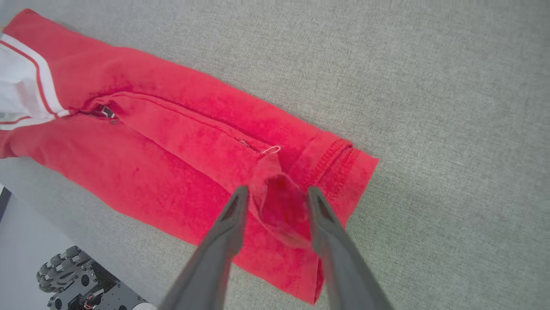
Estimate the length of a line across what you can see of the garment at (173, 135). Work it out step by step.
Real span ≈ 14.6 cm
Edges: (135, 218), (203, 73)
Apparent span = √((203 - 135)² + (218 - 73)²) = 160 px
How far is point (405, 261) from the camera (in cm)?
14.0
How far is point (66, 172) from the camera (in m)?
0.218
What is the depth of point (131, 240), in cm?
19.5
